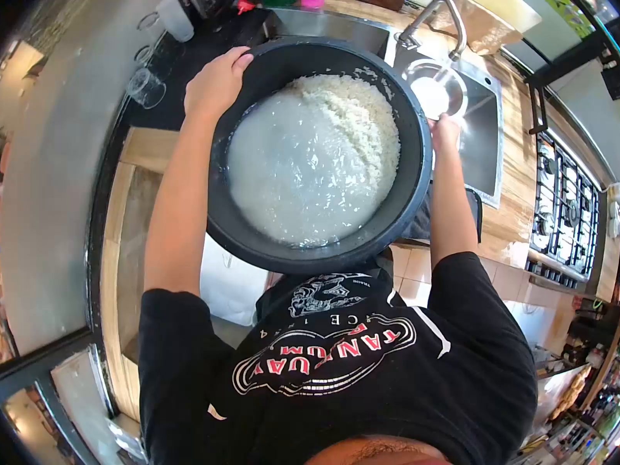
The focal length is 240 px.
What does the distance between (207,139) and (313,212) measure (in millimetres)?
225

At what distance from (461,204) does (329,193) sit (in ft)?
0.82

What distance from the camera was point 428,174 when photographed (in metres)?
0.30

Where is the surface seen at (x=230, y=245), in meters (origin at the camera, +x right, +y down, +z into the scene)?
(-0.107, 0.018, 0.309)

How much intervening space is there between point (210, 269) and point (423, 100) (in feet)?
3.57

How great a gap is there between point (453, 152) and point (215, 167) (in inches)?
18.21

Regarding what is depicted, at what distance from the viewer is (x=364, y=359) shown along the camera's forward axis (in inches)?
8.60

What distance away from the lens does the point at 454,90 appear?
1.438 ft

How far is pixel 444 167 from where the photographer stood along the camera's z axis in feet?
1.32

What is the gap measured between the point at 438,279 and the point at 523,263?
1.440ft

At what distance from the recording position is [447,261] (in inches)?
13.86

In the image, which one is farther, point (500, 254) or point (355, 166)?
point (500, 254)

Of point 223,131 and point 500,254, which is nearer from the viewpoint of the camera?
point 223,131

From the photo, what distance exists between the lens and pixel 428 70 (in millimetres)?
432

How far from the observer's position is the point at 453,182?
0.39 metres

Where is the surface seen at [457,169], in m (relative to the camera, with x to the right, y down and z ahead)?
(0.286, -0.123, 0.389)

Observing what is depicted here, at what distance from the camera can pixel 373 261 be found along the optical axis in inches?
25.71

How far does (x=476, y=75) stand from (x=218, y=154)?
0.75 meters

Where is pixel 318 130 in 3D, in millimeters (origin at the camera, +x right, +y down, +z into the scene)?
(15, -196, 428)

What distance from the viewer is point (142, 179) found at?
52.1cm
